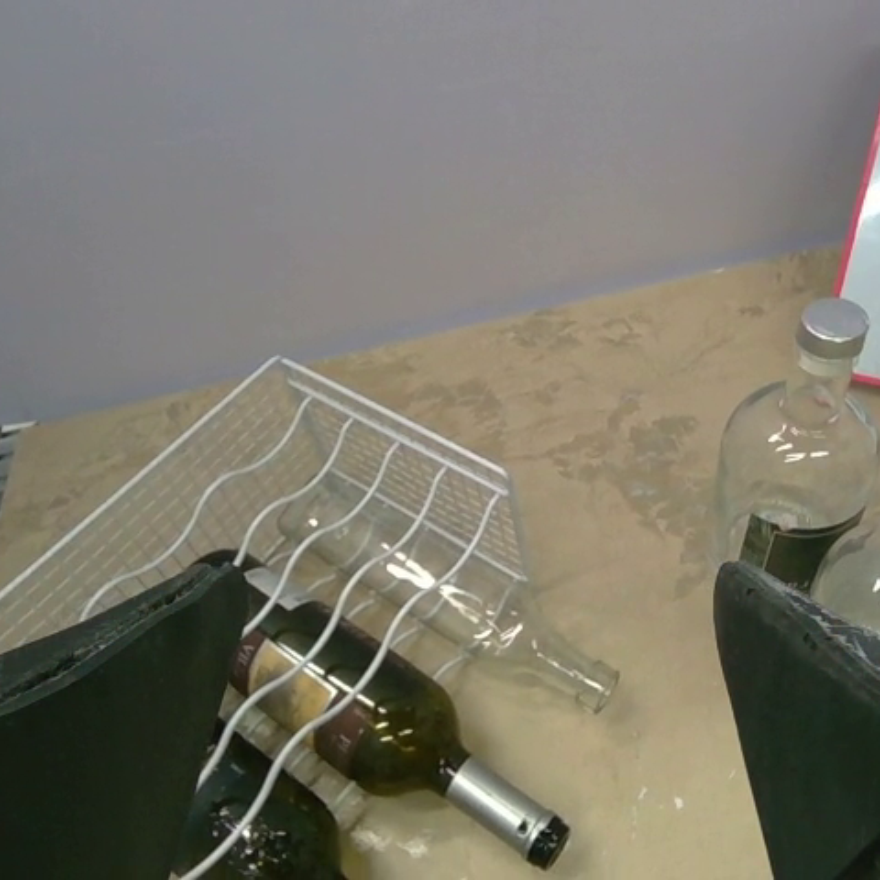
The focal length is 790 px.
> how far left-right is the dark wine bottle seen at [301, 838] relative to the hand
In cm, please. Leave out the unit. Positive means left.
10.8
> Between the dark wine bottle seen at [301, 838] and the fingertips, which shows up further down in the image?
the dark wine bottle seen at [301, 838]
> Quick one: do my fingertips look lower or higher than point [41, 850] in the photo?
higher
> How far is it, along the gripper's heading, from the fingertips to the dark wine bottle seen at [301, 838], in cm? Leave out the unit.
4.8
